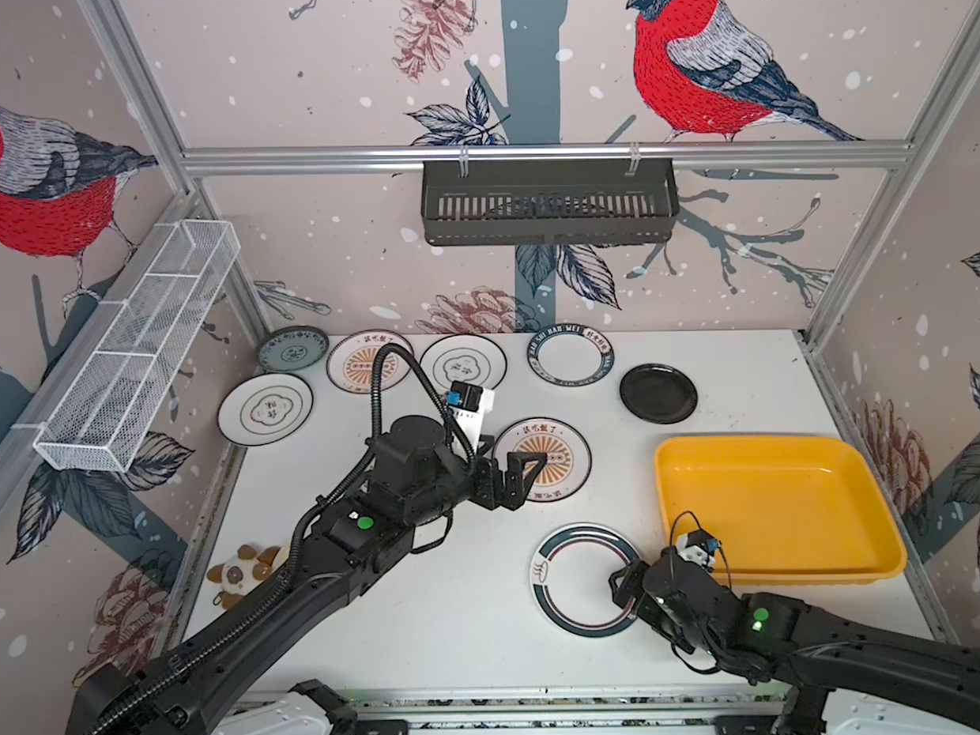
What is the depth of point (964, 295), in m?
0.81
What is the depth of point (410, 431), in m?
0.59
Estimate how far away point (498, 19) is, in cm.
82.5
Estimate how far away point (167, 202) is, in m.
0.94
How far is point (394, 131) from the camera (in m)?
0.93
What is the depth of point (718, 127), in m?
0.94
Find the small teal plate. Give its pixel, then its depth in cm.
(290, 348), 121.4 cm
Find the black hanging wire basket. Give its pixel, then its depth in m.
(513, 201), 1.073 m
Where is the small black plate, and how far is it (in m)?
(658, 393), 1.124 m
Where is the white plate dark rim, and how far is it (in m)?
(265, 408), 1.112 m
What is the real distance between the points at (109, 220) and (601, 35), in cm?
75.6
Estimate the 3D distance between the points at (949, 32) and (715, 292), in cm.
52.5
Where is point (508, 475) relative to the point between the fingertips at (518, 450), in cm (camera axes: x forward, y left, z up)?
-9.7, 1.3, -1.9
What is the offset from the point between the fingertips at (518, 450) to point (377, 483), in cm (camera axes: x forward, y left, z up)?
-17.4, 14.7, -1.5
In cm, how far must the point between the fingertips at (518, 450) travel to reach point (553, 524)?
24.2
